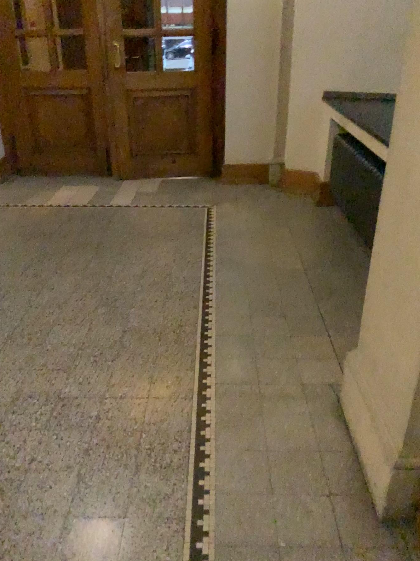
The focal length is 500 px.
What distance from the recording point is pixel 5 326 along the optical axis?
9.09 feet

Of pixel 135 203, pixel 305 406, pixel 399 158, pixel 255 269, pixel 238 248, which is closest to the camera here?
pixel 399 158

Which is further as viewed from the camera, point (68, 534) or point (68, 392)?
point (68, 392)

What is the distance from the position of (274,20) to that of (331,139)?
145 centimetres

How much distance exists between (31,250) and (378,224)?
109 inches

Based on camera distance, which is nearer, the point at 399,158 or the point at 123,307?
the point at 399,158

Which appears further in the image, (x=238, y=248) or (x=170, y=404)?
(x=238, y=248)

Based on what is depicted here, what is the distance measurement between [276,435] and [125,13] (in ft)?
14.1

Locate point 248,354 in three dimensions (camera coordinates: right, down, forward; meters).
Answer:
(0.19, 0.37, 2.53)

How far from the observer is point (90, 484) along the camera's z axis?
1804 millimetres

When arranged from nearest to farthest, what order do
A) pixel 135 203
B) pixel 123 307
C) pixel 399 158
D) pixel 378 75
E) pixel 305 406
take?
pixel 399 158
pixel 305 406
pixel 123 307
pixel 378 75
pixel 135 203

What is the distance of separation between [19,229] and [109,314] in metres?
1.70

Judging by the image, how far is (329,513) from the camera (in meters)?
1.70

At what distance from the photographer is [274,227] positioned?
4112 millimetres

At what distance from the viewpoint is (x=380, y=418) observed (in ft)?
5.44

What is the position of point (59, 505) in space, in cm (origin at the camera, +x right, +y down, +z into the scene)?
(-52, 78, 172)

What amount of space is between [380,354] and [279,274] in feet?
5.47

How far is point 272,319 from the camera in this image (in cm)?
283

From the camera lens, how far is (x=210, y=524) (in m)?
1.66

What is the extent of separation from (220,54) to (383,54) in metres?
1.58

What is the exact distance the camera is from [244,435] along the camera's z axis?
203 centimetres

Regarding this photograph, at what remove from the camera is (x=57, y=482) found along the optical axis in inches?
71.3

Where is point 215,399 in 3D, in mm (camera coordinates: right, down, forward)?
(24, 528, 2228)
